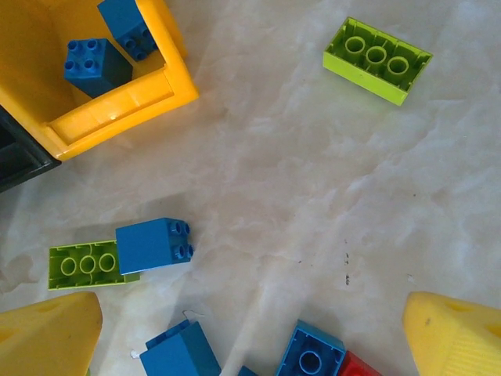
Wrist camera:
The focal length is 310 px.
If the camera turned away from the yellow bin @ 68,121 by mistake, from which edge of the view would the yellow bin @ 68,121 leave, left or right?
Answer: Left.
If this image were projected onto a thin screen and watched from behind the screen, would the blue lego @ 180,352 appear to the left or right of the blue brick @ 96,68?
Answer: Left.
If the gripper ignored the item closer to the image's bottom edge, which of the blue brick @ 96,68 or the blue lego @ 180,352 would it pick?
Answer: The blue brick.
Sweeping your eyes left to right across the picture, which one do you see second, the blue brick @ 96,68 or the blue lego @ 180,352?
Answer: The blue lego.
Which side of the yellow bin @ 68,121 do I nudge, right or left, so it ends up closer to the middle of the image?
Answer: Left.
If pixel rows were numbered from the bottom of the photo upward, which of the blue lego @ 180,352 or the blue brick @ 96,68 would sit on a higher-numbered row?
Answer: The blue brick.
